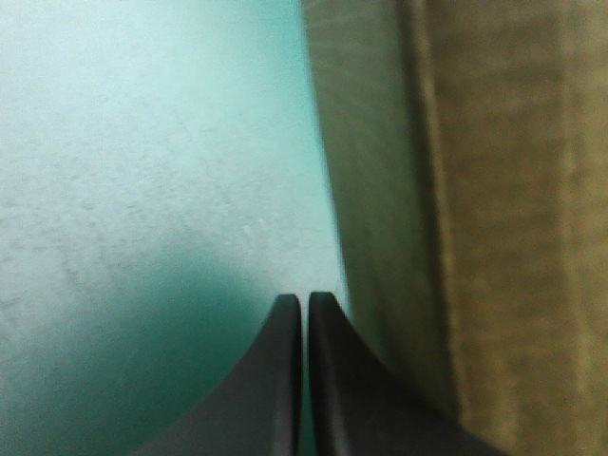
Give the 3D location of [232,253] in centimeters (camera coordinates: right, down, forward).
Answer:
(-5.3, 3.8, 36.8)

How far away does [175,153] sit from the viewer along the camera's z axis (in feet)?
1.256

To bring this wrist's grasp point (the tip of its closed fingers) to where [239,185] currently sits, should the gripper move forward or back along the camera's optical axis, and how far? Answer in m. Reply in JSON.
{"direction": "forward", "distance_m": 0.278}

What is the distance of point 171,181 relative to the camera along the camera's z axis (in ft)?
1.211

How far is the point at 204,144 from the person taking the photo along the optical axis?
0.400m

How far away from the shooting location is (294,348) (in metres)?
0.091

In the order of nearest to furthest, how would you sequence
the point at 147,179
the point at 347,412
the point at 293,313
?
the point at 347,412 < the point at 293,313 < the point at 147,179

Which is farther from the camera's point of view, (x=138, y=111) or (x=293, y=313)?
(x=138, y=111)

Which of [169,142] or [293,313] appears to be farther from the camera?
[169,142]

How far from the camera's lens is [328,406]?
7.2 cm

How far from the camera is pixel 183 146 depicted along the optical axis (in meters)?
0.390

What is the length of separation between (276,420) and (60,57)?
0.387 metres

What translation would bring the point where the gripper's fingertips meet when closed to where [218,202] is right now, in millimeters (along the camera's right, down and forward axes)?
(-67, -33, 262)

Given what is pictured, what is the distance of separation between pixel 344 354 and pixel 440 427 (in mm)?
25

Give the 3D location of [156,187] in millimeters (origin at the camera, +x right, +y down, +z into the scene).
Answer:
(-110, -13, 361)

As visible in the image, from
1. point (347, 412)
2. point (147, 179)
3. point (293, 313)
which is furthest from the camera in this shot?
point (147, 179)

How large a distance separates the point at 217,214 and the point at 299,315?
277 millimetres

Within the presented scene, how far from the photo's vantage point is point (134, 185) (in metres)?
0.354

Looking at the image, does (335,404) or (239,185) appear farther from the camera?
(239,185)

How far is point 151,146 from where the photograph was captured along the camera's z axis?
1.232 ft

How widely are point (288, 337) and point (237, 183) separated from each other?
0.313 m

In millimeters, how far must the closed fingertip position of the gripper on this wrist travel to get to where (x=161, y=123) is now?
310

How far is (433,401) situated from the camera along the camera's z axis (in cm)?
7.3

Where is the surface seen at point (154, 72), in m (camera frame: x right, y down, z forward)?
(-0.127, -0.115, 0.411)

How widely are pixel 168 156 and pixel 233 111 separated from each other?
83 mm

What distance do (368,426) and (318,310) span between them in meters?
0.041
